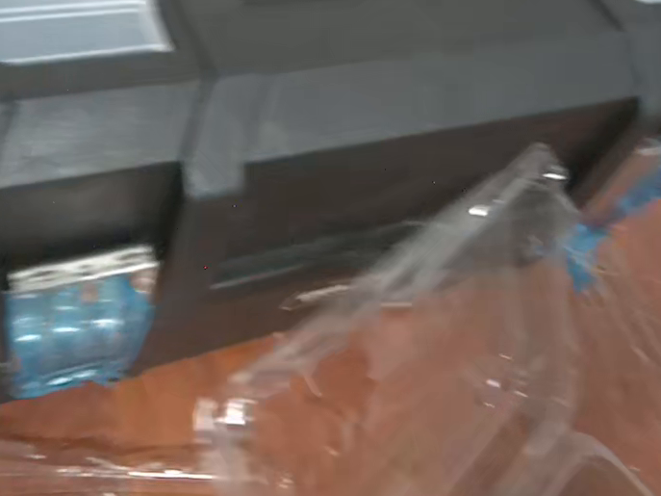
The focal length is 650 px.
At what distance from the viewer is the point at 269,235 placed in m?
0.220

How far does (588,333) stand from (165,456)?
0.261 metres

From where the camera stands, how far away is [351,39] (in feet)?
0.654

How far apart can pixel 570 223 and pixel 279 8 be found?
0.581 feet

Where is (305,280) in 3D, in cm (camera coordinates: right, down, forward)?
(-1.2, 1.1, 25.8)

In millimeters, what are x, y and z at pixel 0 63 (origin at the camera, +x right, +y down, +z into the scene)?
(-81, -42, 143)

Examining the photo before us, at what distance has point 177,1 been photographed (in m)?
0.176

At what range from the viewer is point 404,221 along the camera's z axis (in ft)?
0.863

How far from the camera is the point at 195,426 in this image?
0.307 m

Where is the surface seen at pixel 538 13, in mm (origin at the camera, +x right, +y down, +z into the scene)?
(70, -79, 244)

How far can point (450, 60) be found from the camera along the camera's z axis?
218 mm

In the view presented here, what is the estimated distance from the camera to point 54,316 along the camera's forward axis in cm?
18.1

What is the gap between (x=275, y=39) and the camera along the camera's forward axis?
185 millimetres

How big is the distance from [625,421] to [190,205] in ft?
1.039

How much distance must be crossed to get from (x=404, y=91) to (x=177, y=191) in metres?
0.078

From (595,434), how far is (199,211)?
0.293 metres

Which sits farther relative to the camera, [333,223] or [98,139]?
[333,223]

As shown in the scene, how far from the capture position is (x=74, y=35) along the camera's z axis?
0.156 m

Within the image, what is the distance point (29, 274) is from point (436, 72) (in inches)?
5.43
